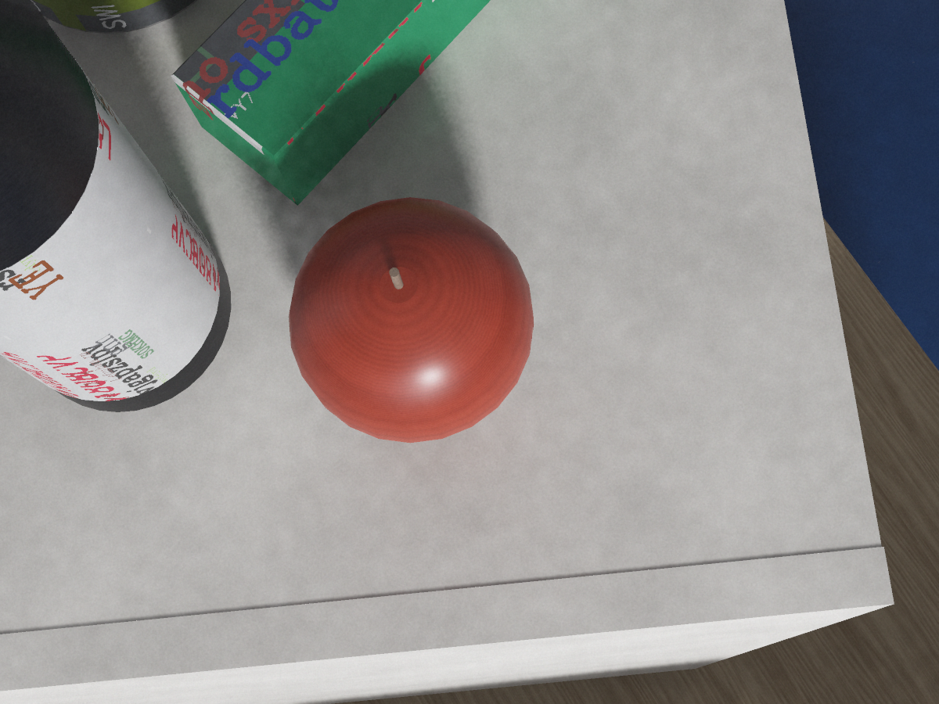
| the point at <292, 19> distance from viewpoint (cm) | 40 |
| closer to viewer the point at <386, 694> vs the point at <41, 529> | point at <41, 529> |
| more remote of the point at <716, 75> and the point at <118, 213> | point at <716, 75> |
| spatial distance the point at <386, 694> to the point at <41, 529> (cm) | 45 |
